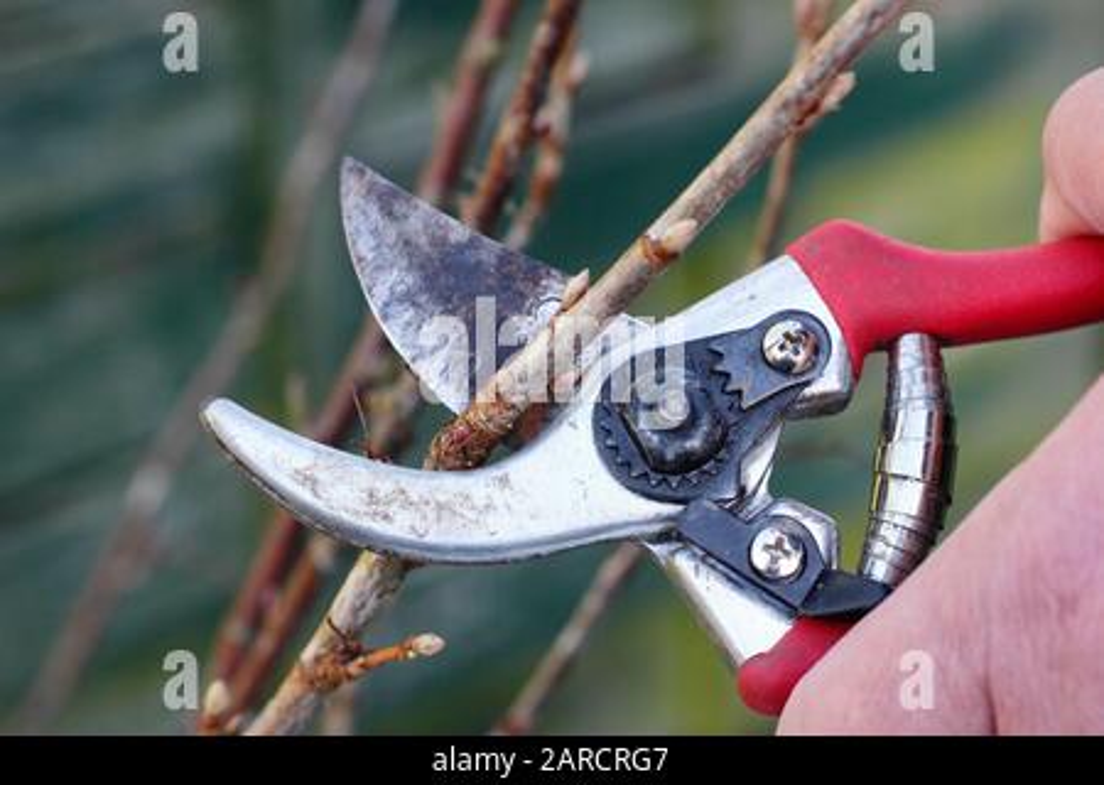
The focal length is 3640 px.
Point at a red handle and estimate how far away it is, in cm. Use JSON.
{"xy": [786, 663], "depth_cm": 52.5}
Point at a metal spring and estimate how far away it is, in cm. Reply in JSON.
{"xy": [911, 462], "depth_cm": 53.1}
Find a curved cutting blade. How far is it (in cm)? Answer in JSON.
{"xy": [445, 499], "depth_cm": 51.8}
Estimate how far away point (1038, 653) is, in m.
0.494
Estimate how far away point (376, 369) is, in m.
0.652
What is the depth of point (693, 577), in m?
0.534
